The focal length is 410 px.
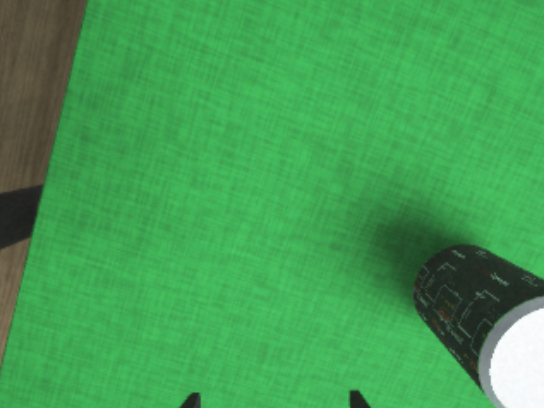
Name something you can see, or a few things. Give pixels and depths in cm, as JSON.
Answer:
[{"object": "can", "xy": [513, 331], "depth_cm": 20.0}]

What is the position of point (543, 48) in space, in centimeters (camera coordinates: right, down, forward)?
(18.9, -10.7, 28.4)

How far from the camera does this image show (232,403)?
0.33m

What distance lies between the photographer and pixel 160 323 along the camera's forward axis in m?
0.31

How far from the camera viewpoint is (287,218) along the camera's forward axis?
0.30m

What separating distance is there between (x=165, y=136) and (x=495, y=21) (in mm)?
239

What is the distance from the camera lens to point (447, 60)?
11.22 inches

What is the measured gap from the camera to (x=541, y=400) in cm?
20.6

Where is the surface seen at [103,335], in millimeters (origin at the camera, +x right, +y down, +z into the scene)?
(-129, 103, 315)

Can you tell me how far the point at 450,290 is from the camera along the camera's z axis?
255mm

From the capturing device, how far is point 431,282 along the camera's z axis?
11.04 inches

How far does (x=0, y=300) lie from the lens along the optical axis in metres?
1.22
